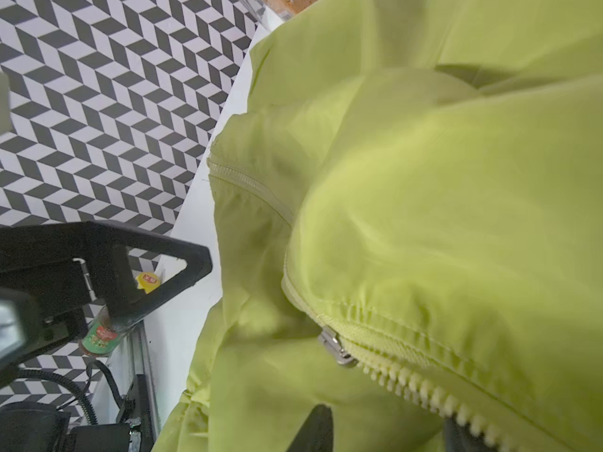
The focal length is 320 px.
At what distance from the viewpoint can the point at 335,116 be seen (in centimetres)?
16.3

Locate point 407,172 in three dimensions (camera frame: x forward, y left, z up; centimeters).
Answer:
(7.7, -2.7, 1.3)

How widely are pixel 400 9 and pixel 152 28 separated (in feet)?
1.565

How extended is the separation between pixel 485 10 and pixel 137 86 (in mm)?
575

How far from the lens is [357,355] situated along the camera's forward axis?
9.7 centimetres

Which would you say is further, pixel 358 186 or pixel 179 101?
pixel 179 101

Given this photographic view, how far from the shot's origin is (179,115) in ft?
1.982

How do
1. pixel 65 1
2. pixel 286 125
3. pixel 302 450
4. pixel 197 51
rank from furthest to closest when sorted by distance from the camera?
pixel 197 51
pixel 65 1
pixel 286 125
pixel 302 450

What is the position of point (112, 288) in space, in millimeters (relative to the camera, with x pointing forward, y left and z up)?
(226, 113, -37)

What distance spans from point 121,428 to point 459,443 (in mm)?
459

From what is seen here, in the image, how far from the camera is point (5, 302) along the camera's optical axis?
0.121m

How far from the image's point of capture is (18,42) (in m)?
0.509

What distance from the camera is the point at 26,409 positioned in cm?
38.2

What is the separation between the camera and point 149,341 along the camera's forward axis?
0.513 meters

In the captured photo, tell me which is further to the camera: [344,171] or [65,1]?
[65,1]

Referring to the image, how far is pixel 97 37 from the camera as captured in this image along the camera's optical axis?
1.747 ft

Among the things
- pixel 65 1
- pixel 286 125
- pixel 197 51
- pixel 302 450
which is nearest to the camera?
pixel 302 450

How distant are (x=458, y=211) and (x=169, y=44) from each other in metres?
0.608

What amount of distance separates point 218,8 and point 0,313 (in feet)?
1.910

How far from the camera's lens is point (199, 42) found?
0.580m

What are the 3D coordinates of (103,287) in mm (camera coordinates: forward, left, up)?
(227, 118, -37)

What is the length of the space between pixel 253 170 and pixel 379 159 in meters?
0.161

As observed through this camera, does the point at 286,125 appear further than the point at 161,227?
No
